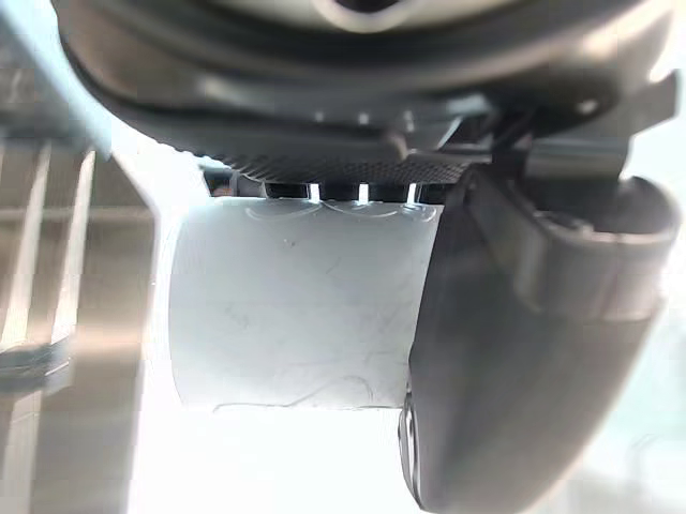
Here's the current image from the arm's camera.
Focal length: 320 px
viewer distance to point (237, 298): 77 millimetres
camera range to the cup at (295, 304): 76 millimetres
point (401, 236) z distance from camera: 83 millimetres
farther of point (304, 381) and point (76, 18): point (304, 381)
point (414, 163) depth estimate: 61 millimetres
